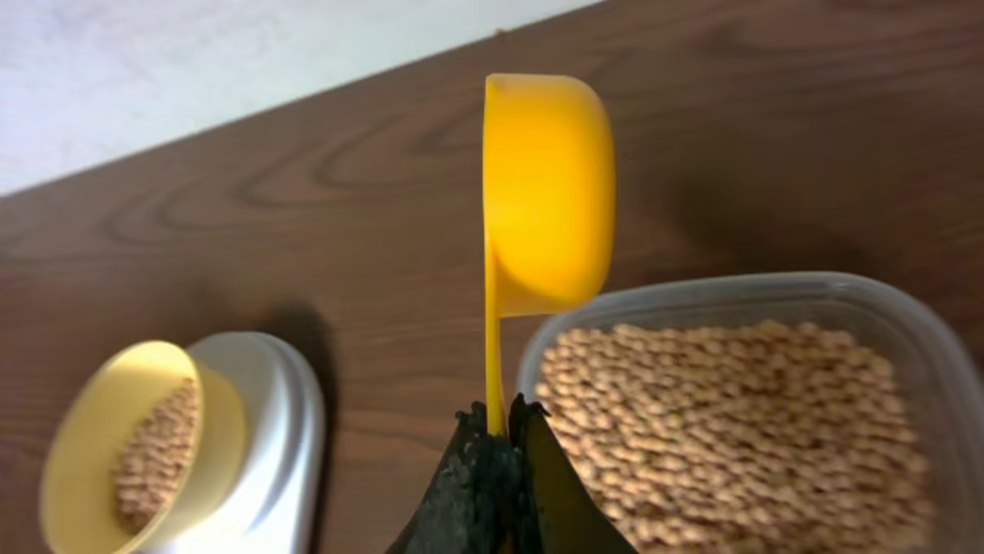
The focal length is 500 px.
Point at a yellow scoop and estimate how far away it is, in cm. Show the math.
Location: (548, 177)
Opposite edges: (486, 254), (609, 254)
Apparent size = 609 − 486 = 123 px
Real size ≈ 2.7 cm
Depth = focal length × real size ÷ apparent size = 500 × 2.7 ÷ 123 = 11.0 cm
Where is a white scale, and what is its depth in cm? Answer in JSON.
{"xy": [262, 522], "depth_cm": 29.0}
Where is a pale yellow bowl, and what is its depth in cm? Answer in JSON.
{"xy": [145, 371], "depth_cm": 31.2}
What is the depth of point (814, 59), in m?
0.315
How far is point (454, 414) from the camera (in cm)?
30.2
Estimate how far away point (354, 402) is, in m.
0.331
